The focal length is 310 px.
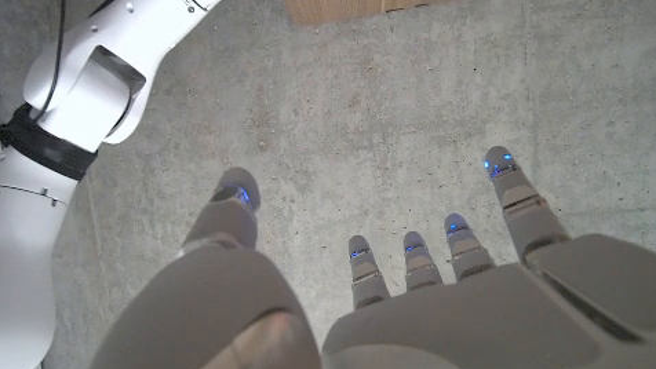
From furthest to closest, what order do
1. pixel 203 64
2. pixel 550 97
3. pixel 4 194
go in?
pixel 203 64, pixel 550 97, pixel 4 194

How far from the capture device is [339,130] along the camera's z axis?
2.594 ft

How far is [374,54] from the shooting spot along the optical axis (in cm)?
78.2

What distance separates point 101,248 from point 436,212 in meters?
0.922

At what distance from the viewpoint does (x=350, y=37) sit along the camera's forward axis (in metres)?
0.789

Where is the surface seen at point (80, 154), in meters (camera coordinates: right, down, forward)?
(-0.294, -0.031, 0.382)

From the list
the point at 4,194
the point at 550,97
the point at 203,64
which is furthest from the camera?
the point at 203,64

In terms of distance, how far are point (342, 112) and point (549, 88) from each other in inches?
19.69

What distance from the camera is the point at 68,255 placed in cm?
89.0

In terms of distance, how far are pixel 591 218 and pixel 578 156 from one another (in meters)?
0.144

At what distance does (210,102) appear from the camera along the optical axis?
0.833m

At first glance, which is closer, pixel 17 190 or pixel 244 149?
pixel 17 190

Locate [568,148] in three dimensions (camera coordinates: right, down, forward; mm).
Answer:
(584, -80, 720)

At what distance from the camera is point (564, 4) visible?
723 mm

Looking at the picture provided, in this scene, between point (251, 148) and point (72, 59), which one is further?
point (251, 148)

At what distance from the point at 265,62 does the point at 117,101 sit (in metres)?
0.481

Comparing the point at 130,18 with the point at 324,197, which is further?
the point at 324,197

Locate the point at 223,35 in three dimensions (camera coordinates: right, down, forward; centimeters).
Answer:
(-26.5, -35.0, 82.7)

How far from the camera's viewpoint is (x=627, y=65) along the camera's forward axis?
70.5cm

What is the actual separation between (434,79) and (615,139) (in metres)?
0.448

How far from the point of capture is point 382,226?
2.550ft

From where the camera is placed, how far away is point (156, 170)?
33.57 inches

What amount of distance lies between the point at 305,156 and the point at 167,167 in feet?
1.236
